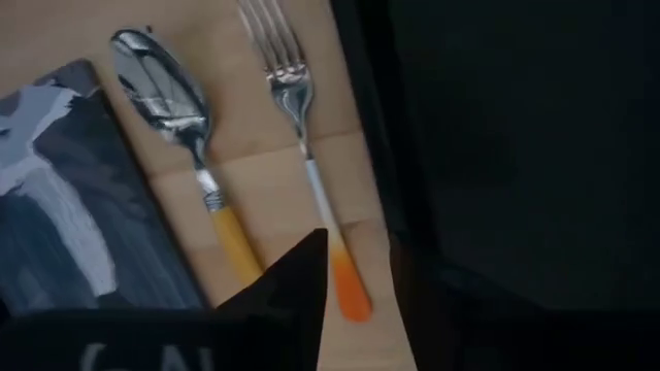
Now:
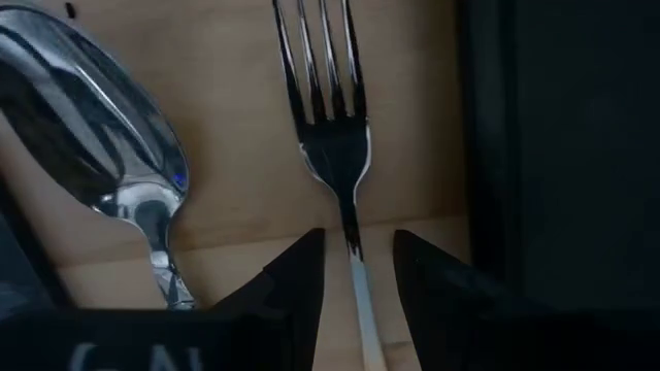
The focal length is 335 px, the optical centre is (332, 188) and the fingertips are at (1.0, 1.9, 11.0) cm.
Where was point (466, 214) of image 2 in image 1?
[362, 131]
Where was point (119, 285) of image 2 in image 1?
[181, 190]
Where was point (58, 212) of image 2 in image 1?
[148, 144]
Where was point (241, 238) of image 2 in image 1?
[246, 153]
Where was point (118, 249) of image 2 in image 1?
[179, 166]
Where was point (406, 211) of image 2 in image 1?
[337, 127]
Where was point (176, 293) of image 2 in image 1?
[211, 193]
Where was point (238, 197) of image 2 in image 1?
[241, 126]
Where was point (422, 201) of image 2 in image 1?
[346, 120]
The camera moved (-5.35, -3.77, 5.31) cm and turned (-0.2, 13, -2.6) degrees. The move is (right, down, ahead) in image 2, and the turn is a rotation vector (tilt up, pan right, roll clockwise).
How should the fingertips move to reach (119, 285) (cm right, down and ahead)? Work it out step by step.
Match in image 1: (181, 190)
Lens distortion: small
With the camera's turn undone = (181, 190) rotated by (0.2, -13, 2.6) degrees = (77, 179)
Disparity in y = 179 - 285 = -106 px
Pixels from centre = 179 - 188 = -9 px
Depth = (focal length * move down - pixels from centre * move ahead) / disparity = (335 * (-3.77) - (-9) * 5.31) / (-106) = (-1262.95 - (-47.79)) / (-106) = -1215.16 / (-106) = 11.5 cm
Right of the camera = (x - centre x) * depth / focal length = (119 - 332) * 11.5 / 335 = -7.3 cm
Down from the camera = (y - centre y) * depth / focal length = (285 - 188) * 11.5 / 335 = 3.3 cm
Offset = (right, down, depth) - fingertips = (-7.3, 3.3, 11.5) - (1.0, 1.9, 11.0) = (-8.3, 1.4, 0.5) cm
If I closed now, would that point be between the fingertips? no
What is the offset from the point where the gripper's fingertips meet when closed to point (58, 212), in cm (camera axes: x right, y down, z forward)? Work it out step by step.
Match in image 1: (148, 144)
Lens distortion: small
With the camera's turn undone = (148, 144) rotated by (0.2, -13, 2.6) degrees = (35, 123)
Disparity in y = 123 - 212 = -89 px
Pixels from centre = 123 - 188 = -65 px
Depth = (focal length * move down - pixels from centre * move ahead) / disparity = (335 * (-3.77) - (-65) * 5.31) / (-89) = (-1262.95 - (-345.15)) / (-89) = -917.8 / (-89) = 10.3 cm
Right of the camera ~ -8.6 cm
Down from the camera ~ 0.8 cm
Offset = (right, down, depth) - fingertips = (-8.6, 0.8, 10.3) - (1.0, 1.9, 11.0) = (-9.6, -1.1, -0.7) cm
If I closed now, would that point be between the fingertips? no
